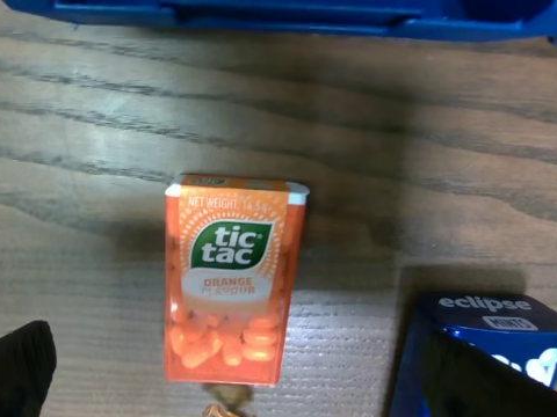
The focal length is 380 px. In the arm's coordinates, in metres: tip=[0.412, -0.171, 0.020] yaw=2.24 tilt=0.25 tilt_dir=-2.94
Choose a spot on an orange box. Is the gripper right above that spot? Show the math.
Orange box: at (234, 294)
Spot straight below the gripper: (225, 315)
Error right in the image ≈ 0.003 m
Error up in the image ≈ 0.007 m
Image right, in the arm's axes = (cos(yaw), sin(yaw)) = (cos(2.24), sin(2.24)) = (-0.620, 0.784)
Image up, in the arm's axes = (-sin(yaw), cos(yaw)) = (-0.784, -0.620)
Move = error right · image right + error up · image up = 0.003 · (-0.620, 0.784) + 0.007 · (-0.784, -0.620) = (-0.007, -0.002) m
Goal = tip + move = (0.412, -0.171) + (-0.007, -0.002) = (0.405, -0.173) m
Distance to move = √((-0.007)² + (-0.002)²) = 0.007 m
Lined up (within 0.02 m)? 0.007 < 0.02, so yes
